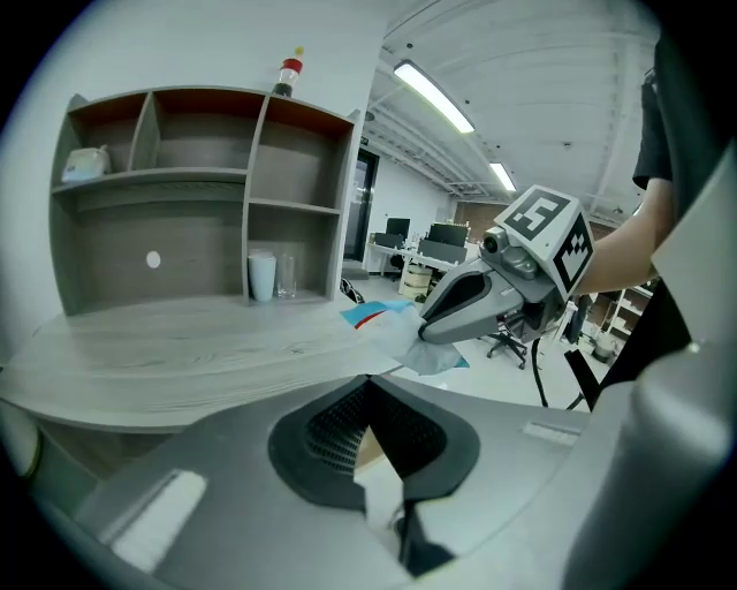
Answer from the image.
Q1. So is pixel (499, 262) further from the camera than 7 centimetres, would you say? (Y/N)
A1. Y

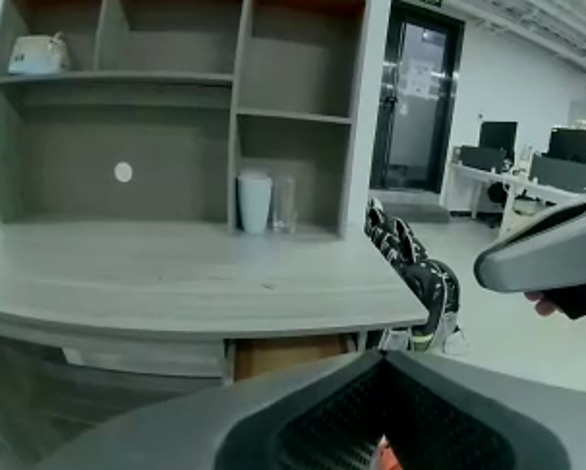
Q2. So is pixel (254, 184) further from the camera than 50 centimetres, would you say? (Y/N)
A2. Y

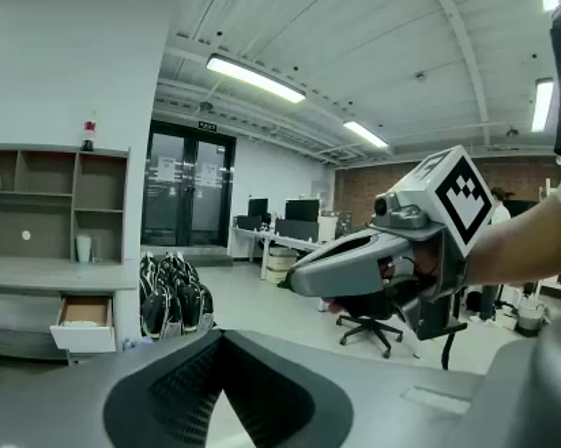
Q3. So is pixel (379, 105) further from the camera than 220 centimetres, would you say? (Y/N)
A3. Y

